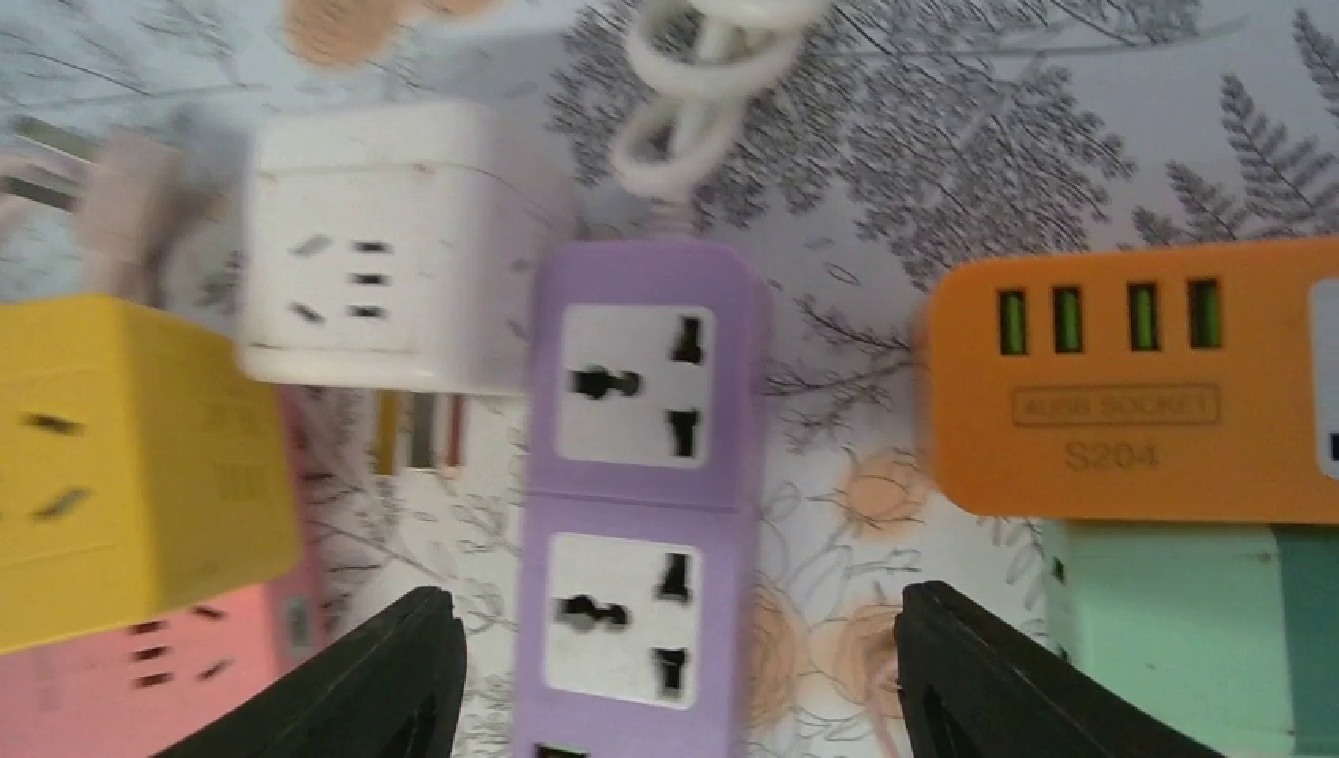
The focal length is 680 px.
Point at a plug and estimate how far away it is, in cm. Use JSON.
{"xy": [411, 209], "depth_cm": 13.0}
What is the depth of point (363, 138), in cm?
13.3
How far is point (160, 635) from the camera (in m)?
0.166
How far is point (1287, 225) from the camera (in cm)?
14.2
